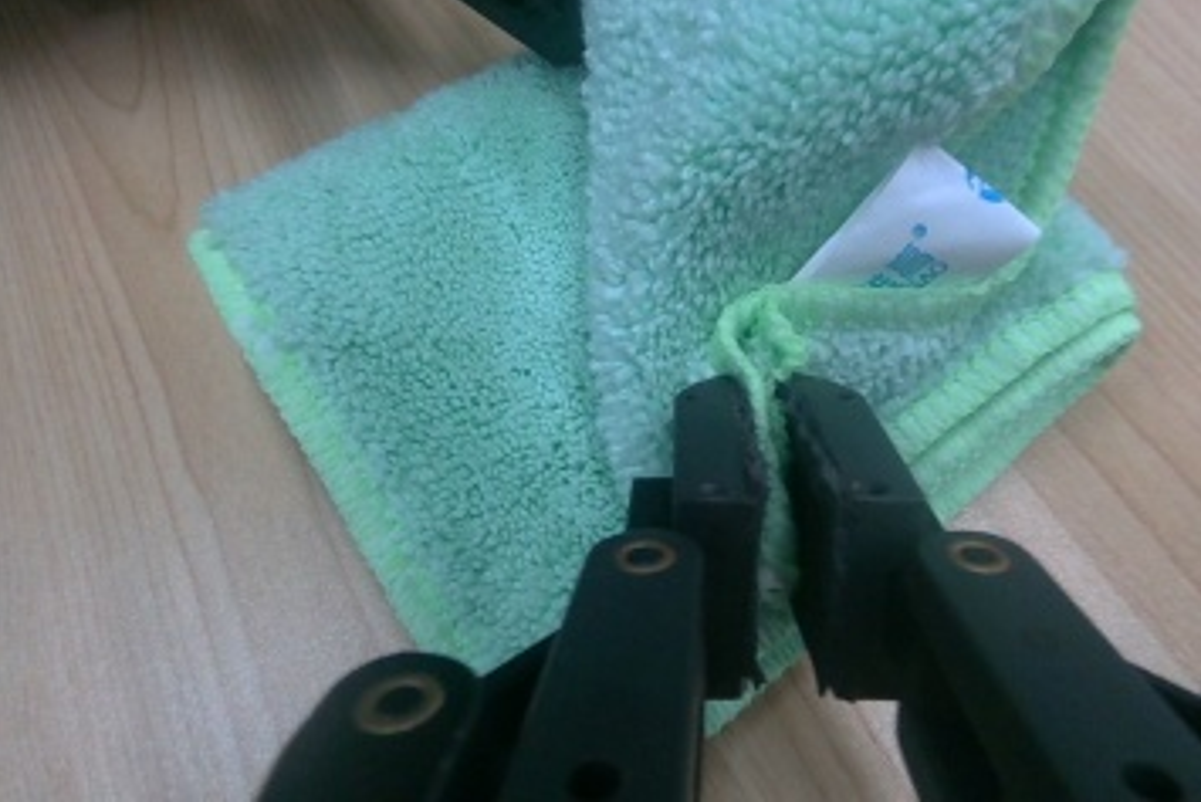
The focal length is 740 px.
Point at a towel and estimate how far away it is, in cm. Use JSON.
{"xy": [519, 258], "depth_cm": 11.3}
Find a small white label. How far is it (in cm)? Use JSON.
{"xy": [935, 228], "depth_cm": 9.1}
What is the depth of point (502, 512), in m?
0.10
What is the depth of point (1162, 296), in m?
0.13
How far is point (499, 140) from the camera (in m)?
0.12
